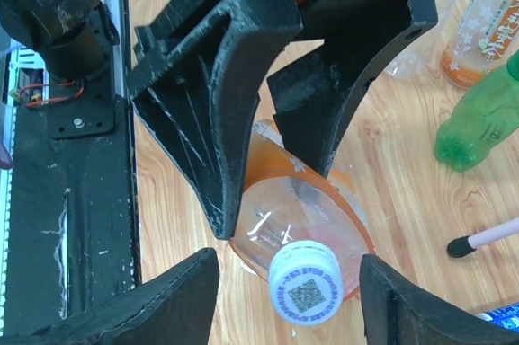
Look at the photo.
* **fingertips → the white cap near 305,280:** 1.1 cm.
